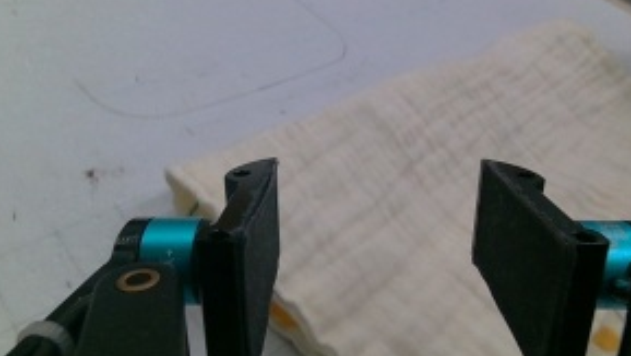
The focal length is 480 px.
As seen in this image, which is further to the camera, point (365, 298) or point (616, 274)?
point (365, 298)

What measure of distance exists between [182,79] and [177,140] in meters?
0.041

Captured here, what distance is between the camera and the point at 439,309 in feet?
0.542

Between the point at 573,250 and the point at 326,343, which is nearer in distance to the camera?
the point at 573,250

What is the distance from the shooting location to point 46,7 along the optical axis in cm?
23.4

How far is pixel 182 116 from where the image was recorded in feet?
0.664

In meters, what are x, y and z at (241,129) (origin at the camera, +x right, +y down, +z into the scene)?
(-0.032, -0.021, 0.206)

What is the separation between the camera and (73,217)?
0.520 feet

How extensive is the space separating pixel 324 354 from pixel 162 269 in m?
0.084

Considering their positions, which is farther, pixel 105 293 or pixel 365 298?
pixel 365 298

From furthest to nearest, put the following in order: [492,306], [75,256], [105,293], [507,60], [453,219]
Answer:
[507,60] → [453,219] → [492,306] → [75,256] → [105,293]

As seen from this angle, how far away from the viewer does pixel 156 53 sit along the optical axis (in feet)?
0.751

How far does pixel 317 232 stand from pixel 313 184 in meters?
0.024

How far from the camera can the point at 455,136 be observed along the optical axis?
0.236 meters

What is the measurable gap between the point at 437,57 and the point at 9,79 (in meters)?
0.223

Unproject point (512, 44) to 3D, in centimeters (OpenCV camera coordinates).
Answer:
(13.7, -9.3, 32.4)

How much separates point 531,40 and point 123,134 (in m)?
0.288

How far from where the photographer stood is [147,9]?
25.3cm

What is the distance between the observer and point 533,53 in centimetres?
32.3

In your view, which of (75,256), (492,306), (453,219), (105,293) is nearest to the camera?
(105,293)

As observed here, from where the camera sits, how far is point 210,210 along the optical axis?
0.525 ft

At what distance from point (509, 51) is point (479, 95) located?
7.2cm

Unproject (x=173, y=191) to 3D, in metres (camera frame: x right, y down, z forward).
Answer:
(-0.050, 0.005, 0.170)
